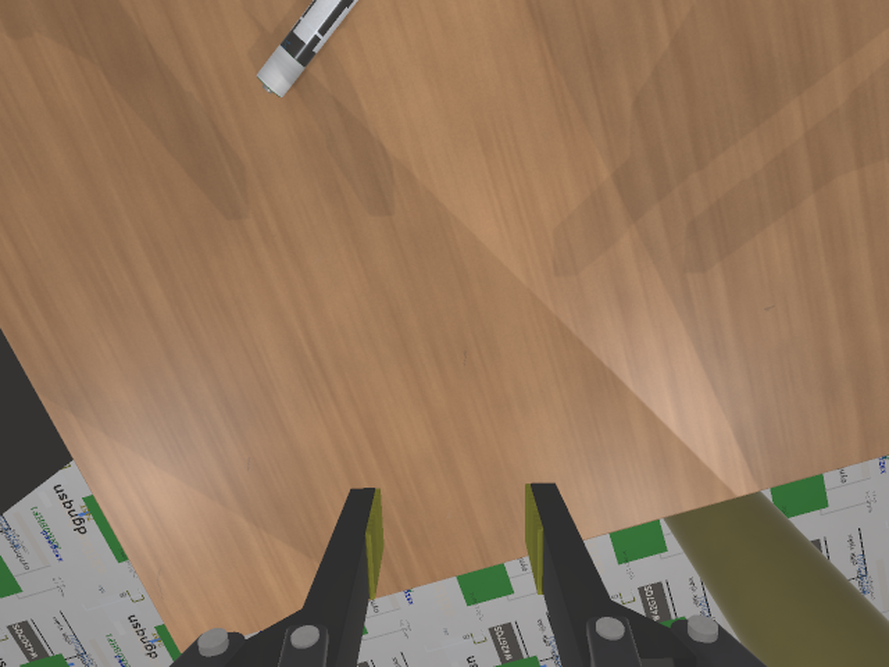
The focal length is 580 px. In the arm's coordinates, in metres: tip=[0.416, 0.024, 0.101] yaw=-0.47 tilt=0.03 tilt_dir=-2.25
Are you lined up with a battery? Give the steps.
Battery: at (303, 43)
Spot straight below the gripper: (451, 392)
Error right in the image ≈ -0.046 m
Error up in the image ≈ 0.127 m
Image right, in the arm's axes = (cos(yaw), sin(yaw)) = (cos(-0.47), sin(-0.47)) = (0.892, -0.453)
Image up, in the arm's axes = (-sin(yaw), cos(yaw)) = (0.453, 0.892)
Move = error right * image right + error up * image up = -0.046 * (0.892, -0.453) + 0.127 * (0.453, 0.892) = (0.016, 0.134) m
Target = tip + move = (0.416, 0.024) + (0.016, 0.134) = (0.432, 0.158) m
Length of the move = sqrt(0.016^2 + 0.134^2) = 0.135 m
Lined up (within 0.02 m)? 0.135 >= 0.02, so no
